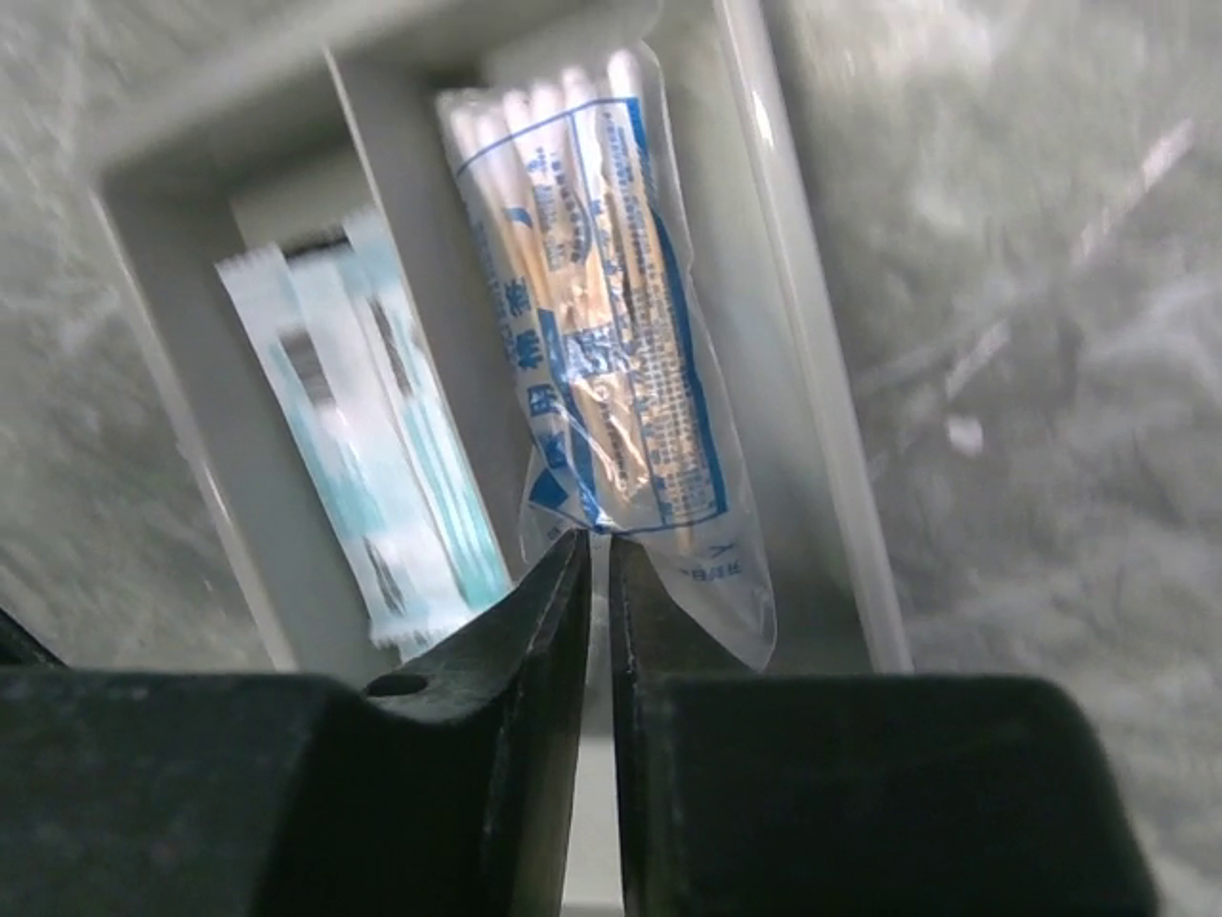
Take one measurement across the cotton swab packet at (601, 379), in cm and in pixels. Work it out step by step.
Actual size ≈ 4.0 cm
Edge pixels: (520, 398), (714, 353)
Apparent size = √((714 - 520)² + (398 - 353)²) = 199 px
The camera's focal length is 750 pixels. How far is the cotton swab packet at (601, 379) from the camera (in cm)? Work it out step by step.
Depth = focal length · actual size / apparent size = 750 · 4.0 / 199 = 15.1 cm
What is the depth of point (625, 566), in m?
0.119
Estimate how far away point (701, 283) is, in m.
0.155
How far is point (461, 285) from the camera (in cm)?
15.3
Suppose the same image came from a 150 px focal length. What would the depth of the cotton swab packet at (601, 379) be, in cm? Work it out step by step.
Depth = focal length · actual size / apparent size = 150 · 4.0 / 199 = 3.0 cm
